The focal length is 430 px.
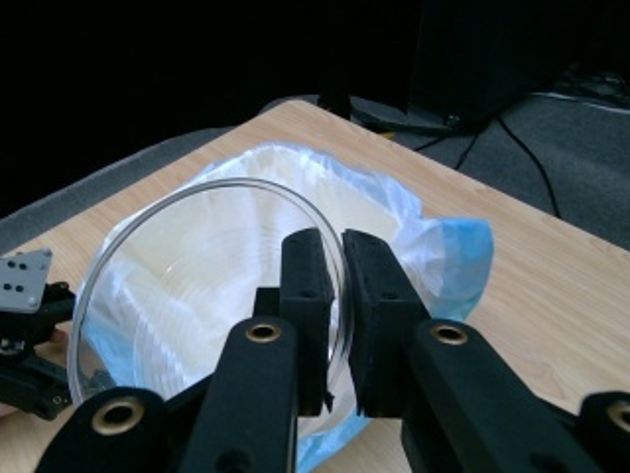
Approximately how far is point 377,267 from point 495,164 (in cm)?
159.8

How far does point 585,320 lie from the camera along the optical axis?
1.217ft

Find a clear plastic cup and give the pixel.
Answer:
(203,286)

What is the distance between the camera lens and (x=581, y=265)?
411mm

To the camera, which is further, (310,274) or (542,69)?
(542,69)

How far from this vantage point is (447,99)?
5.214 feet

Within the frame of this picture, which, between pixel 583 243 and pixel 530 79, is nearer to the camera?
pixel 583 243

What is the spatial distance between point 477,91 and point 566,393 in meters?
1.39

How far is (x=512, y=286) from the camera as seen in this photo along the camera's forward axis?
15.74 inches

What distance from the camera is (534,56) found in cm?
166.5

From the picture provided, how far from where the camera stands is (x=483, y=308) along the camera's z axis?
1.265ft

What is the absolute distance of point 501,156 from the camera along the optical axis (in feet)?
5.16

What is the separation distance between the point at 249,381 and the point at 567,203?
1554 mm

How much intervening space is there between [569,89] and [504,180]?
2.335ft

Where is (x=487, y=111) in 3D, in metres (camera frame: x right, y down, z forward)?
(0.640, -0.467, 1.623)

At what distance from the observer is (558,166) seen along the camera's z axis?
1.51m

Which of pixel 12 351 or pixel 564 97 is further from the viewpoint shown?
pixel 564 97

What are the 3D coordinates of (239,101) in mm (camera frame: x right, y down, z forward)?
(-254, -449, 1412)
